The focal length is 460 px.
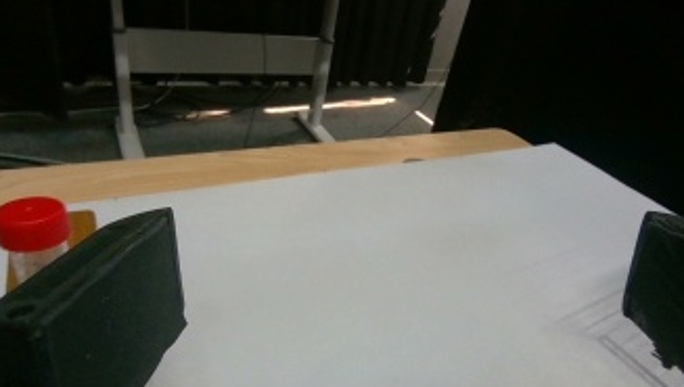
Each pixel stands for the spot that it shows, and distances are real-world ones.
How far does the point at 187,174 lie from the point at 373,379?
0.956ft

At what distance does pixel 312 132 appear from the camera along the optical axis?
1.948 meters

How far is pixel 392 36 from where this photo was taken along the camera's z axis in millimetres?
2488

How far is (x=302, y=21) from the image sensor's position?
85.30 inches

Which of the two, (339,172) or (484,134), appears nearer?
(339,172)

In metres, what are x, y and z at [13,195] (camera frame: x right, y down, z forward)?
(-0.277, 0.002, 0.393)

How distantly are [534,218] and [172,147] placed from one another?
1.468 m

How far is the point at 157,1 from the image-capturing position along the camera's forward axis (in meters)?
1.726

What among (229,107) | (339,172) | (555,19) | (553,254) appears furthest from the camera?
(229,107)

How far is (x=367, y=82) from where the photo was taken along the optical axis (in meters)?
2.581

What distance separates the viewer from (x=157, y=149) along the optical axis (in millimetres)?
1652

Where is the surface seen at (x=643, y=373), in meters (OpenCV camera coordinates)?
(0.219, 0.131, 0.315)

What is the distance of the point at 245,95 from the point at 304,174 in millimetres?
1801

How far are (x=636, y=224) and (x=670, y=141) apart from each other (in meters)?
0.586

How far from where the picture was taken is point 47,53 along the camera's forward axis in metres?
1.375

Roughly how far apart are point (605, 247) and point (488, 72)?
114.9 cm

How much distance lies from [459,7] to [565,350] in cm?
265.4

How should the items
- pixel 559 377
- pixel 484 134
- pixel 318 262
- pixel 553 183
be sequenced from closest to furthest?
pixel 559 377
pixel 318 262
pixel 553 183
pixel 484 134

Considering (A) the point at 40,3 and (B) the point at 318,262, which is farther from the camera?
(A) the point at 40,3

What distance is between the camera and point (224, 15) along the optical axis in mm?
1920

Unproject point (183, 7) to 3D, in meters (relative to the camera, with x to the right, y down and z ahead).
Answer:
(-0.608, -0.713, 1.788)

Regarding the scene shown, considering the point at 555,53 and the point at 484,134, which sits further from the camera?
the point at 555,53

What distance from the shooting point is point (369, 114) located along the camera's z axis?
2.274 meters
